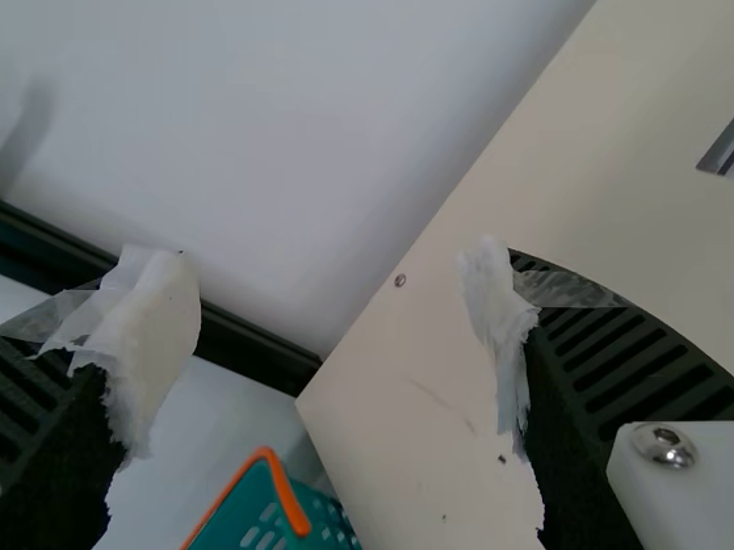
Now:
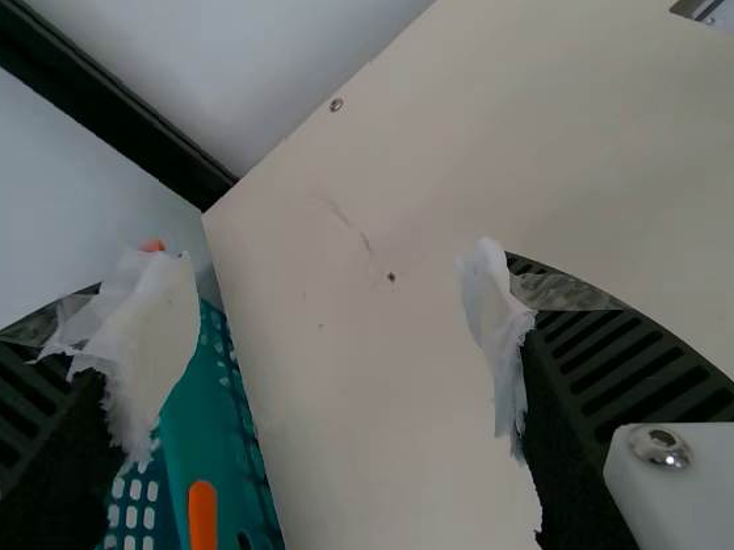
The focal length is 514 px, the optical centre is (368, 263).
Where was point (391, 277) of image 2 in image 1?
[502, 459]
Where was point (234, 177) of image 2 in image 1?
[318, 359]
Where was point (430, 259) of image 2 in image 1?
hidden
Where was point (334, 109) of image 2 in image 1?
[398, 285]
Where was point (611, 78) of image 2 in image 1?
[659, 234]
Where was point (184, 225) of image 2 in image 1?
[278, 411]
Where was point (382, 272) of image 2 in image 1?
[489, 452]
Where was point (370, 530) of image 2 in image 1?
out of view
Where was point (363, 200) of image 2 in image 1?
[450, 376]
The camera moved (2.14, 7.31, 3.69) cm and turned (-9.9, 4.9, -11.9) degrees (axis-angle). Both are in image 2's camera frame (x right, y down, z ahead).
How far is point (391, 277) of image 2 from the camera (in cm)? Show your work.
Same point in image 1: (502, 459)
Lens distortion: small
Without the rotation = (502, 459) rotated by (9.9, -4.9, 11.9) degrees = (419, 378)
Shift in y = 378 - 277 = 101 px
Pixels from centre = 378 - 263 = 115 px
Depth = (focal length * move down - pixels from centre * move ahead) / shift = (514 * 7.31 - 115 * 3.69) / 101 = (3757.34 - 424.35) / 101 = 3332.99 / 101 = 33.0 cm
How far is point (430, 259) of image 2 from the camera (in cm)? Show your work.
Same point in image 1: hidden, so can't triangulate
Depth by eye ≈ 31.9 cm
